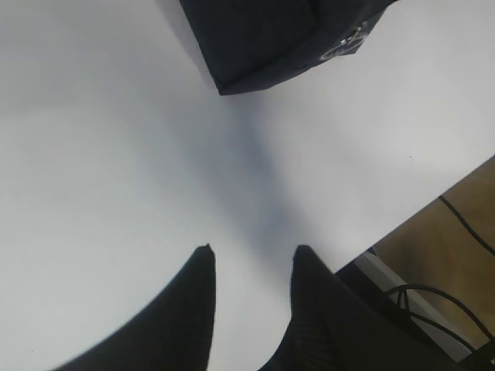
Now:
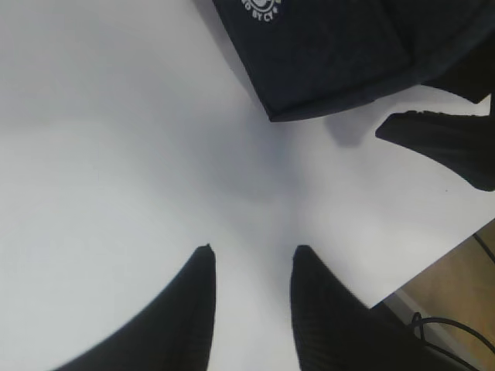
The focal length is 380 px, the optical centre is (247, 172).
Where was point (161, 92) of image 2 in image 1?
[140, 69]
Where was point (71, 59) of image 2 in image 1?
[55, 39]
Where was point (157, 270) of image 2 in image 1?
[142, 233]
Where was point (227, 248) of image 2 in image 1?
[207, 213]
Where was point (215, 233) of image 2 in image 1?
[195, 199]
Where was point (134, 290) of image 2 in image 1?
[122, 252]
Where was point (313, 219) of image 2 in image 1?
[287, 185]
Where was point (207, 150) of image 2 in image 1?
[185, 122]
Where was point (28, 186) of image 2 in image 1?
[19, 158]
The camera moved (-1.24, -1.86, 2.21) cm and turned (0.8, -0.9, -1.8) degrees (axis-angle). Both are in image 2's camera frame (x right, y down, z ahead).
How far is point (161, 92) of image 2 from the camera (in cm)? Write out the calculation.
In image 1: (140, 69)
Lens distortion: small
Corrected for the turn = (140, 69) rotated by (-0.8, 0.9, 1.8) degrees = (150, 72)
Parallax in y = 72 − 92 = -20 px
Pixels from centre = 72 − 172 = -100 px
Depth = (focal length × move down − pixels from centre × move ahead) ÷ parallax = (380 × (-1.86) − (-100) × 2.21) ÷ (-20) = (-706.8 − (-221)) ÷ (-20) = -485.8 ÷ (-20) = 24.3 cm
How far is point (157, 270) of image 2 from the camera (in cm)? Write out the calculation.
In image 1: (142, 233)
Lens distortion: small
Corrected for the turn = (142, 233) rotated by (-0.8, 0.9, 1.8) degrees = (146, 235)
Parallax in y = 235 − 270 = -35 px
Pixels from centre = 235 − 172 = 63 px
Depth = (focal length × move down − pixels from centre × move ahead) ÷ parallax = (380 × (-1.86) − 63 × 2.21) ÷ (-35) = (-706.8 − 139.23) ÷ (-35) = -846.03 ÷ (-35) = 24.2 cm
